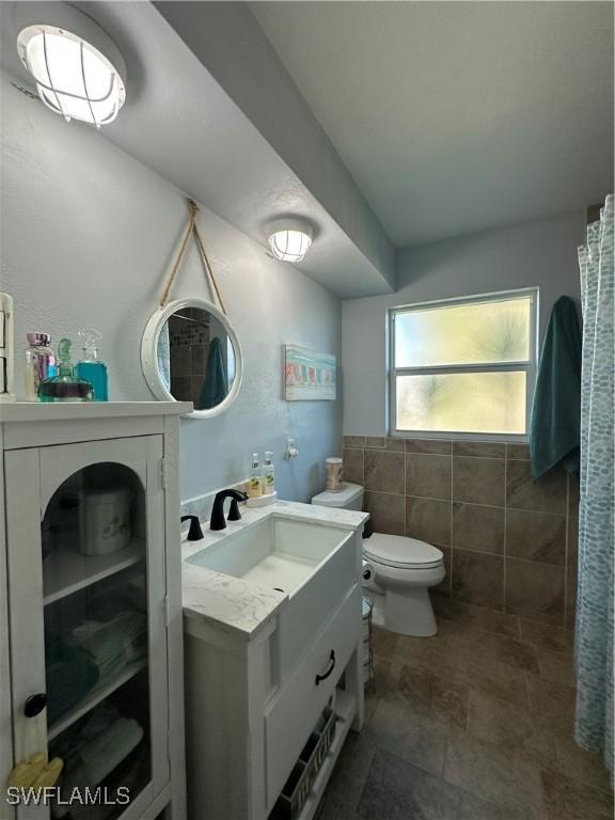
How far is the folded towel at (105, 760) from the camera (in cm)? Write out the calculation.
Opposite edges: (106, 702), (106, 819)
Actual size ≈ 25.3 cm
Size in the image = 819 - 702 = 117 px
Focal length ≈ 320 px
Depth = focal length × actual size / size in the image = 320 × 25.3 / 117 = 69.2 cm
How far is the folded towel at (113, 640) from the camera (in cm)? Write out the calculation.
Opposite edges: (85, 651), (146, 617)
Actual size ≈ 15.3 cm
Size in the image = √((146 - 85)² + (651 - 617)²) = 70 px
Depth = focal length × actual size / size in the image = 320 × 15.3 / 70 = 69.9 cm
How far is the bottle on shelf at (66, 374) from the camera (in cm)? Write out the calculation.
Opposite edges: (65, 338), (65, 401)
Actual size ≈ 13.4 cm
Size in the image = 401 - 338 = 63 px
Depth = focal length × actual size / size in the image = 320 × 13.4 / 63 = 68.1 cm
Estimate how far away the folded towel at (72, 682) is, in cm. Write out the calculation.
Opposite edges: (54, 639), (54, 723)
Actual size ≈ 16.1 cm
Size in the image = 723 - 639 = 84 px
Depth = focal length × actual size / size in the image = 320 × 16.1 / 84 = 61.3 cm
